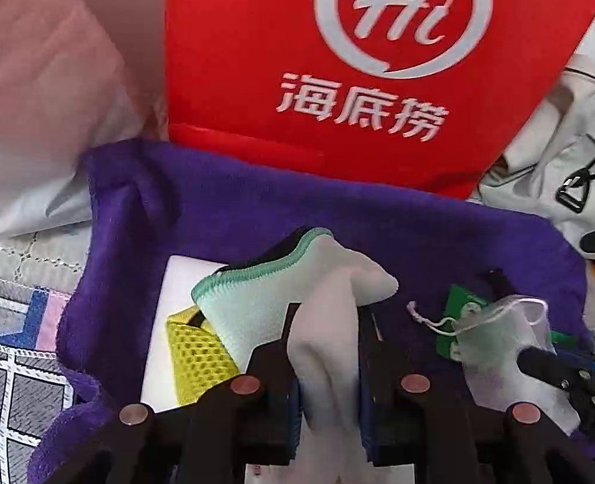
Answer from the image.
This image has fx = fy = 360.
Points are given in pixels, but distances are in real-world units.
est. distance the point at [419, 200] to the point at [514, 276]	10.6 centimeters
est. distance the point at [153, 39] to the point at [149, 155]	9.0 centimeters
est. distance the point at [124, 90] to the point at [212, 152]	6.9 centimeters
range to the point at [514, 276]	25.2 centimeters
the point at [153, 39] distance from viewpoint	21.0 centimeters
